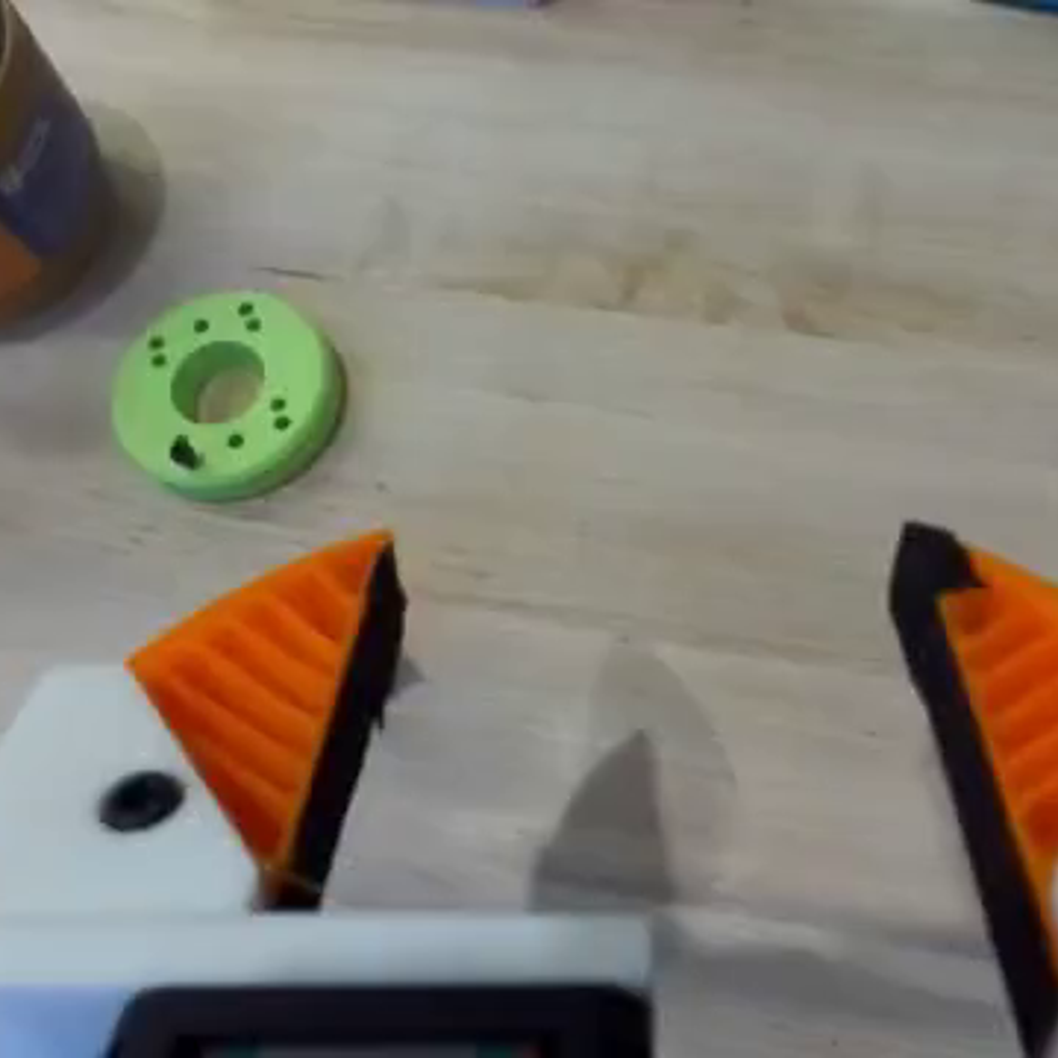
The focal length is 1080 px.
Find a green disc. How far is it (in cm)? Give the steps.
Pixel: (227, 380)
Edge pixels: (151, 473), (305, 319)
Span in the image = sqrt((305 - 151)^2 + (473 - 319)^2) = 218 px
Real span ≈ 8.5 cm
Distance from the camera = focal length * real span / span in the image = 1080 * 8.5 / 218 = 42.1 cm
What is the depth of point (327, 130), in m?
0.497
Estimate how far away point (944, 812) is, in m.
0.365
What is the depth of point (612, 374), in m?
0.438
